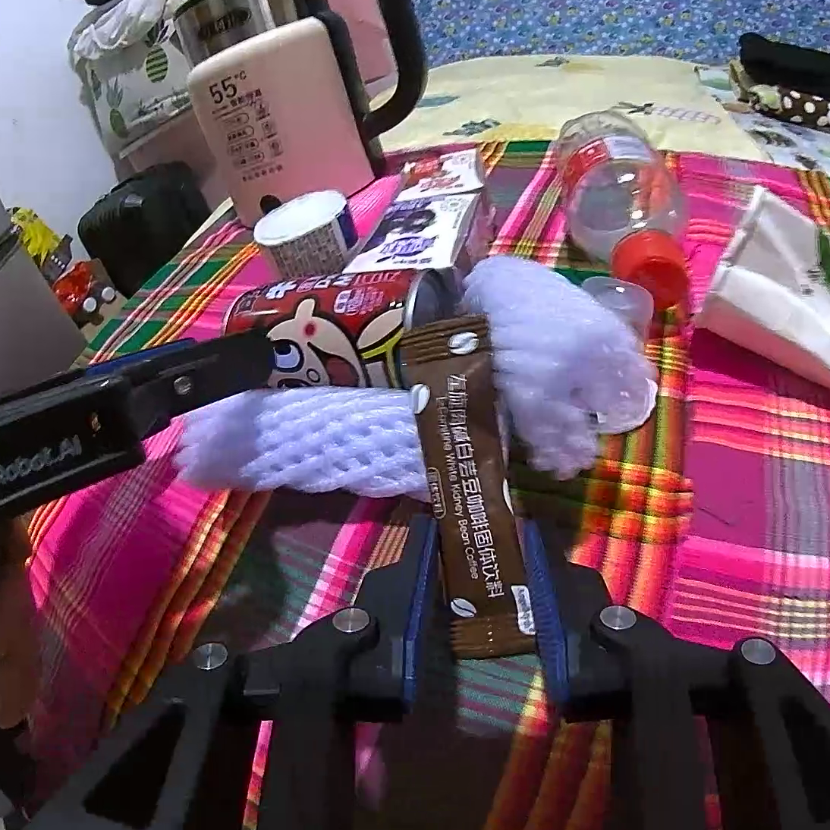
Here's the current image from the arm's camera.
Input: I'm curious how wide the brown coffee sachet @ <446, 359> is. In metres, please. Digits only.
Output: 0.020
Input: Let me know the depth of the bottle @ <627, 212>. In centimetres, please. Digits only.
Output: 17.6
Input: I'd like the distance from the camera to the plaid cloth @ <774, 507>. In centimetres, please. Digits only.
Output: 12.6
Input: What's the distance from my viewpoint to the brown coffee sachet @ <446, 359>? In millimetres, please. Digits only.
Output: 124
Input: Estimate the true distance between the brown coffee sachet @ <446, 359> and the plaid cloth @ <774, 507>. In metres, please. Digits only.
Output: 0.113
